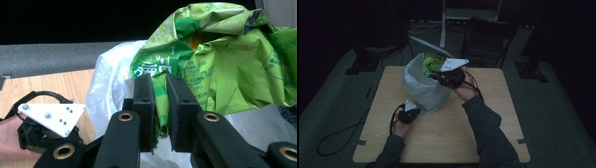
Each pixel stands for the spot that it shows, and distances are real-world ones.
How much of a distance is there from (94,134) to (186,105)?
0.35 meters

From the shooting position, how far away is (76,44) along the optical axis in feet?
4.55

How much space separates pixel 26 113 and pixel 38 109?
0.049 ft

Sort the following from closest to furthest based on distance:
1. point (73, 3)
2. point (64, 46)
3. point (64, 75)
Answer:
point (64, 75), point (73, 3), point (64, 46)

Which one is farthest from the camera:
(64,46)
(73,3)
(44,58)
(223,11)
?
(64,46)

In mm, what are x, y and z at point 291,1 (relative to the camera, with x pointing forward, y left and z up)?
(167, -128, 74)

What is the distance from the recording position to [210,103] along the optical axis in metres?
0.12

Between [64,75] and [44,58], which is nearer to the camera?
[64,75]

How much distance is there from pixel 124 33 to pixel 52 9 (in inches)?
20.69

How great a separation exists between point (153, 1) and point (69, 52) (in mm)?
717

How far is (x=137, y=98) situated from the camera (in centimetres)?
8.1

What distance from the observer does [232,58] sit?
116mm

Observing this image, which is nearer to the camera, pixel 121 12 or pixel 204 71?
pixel 204 71

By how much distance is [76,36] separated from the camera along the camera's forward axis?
128.4 centimetres

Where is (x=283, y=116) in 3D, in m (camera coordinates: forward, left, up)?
(0.207, -0.150, -0.036)

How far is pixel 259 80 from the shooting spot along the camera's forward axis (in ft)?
0.36

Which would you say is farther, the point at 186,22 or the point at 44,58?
the point at 44,58

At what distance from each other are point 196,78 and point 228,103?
2.9cm

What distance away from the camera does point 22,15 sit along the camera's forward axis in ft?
3.42

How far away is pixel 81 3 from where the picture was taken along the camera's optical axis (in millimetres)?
1098

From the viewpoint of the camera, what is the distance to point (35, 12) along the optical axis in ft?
3.45

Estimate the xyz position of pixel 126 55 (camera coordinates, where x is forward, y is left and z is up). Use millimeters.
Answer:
(207, 26, 33)

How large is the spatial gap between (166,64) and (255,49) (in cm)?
5.2
